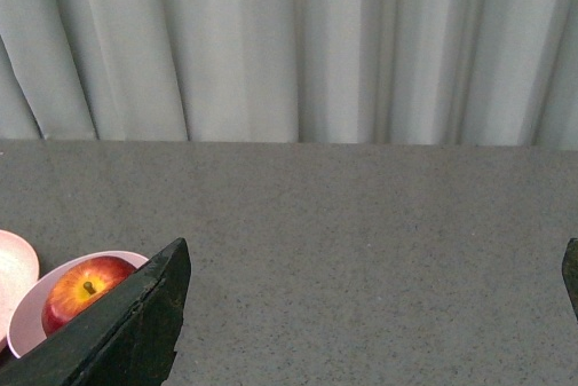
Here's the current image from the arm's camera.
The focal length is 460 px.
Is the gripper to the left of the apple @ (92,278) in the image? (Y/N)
N
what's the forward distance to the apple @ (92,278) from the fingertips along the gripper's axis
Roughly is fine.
approx. 19 centimetres
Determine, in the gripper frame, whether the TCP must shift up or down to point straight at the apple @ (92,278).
down
